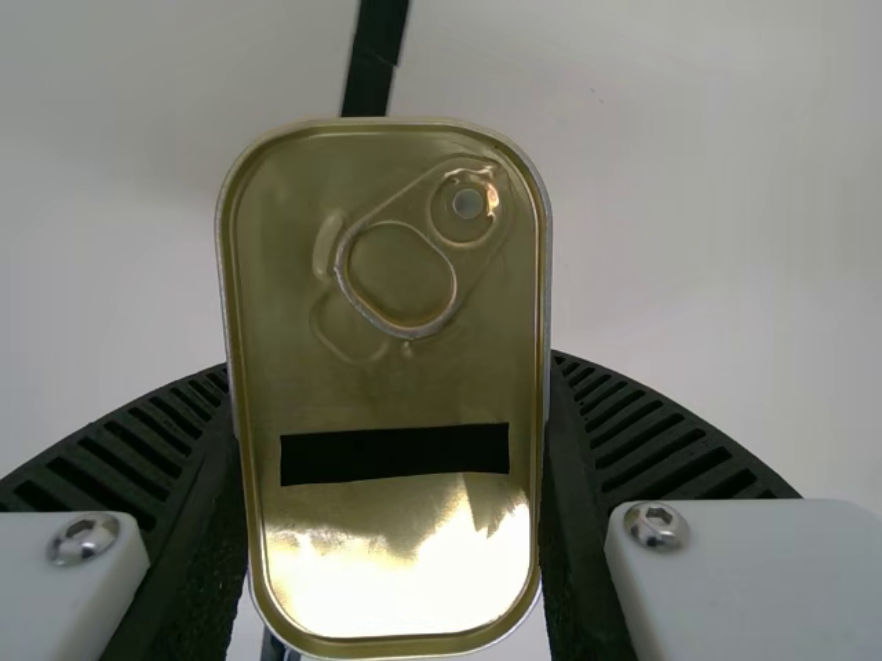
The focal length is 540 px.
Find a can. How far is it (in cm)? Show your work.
Position in the image: (383, 244)
Edges: (232, 388), (547, 388)
Size in pixels = 547 - 232 = 315 px
Physical size ≈ 5.5 cm
Depth = focal length · physical size / size in pixels = 540 · 5.5 / 315 = 9.4 cm
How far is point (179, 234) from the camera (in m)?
0.212
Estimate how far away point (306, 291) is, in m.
0.091
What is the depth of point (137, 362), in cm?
21.5
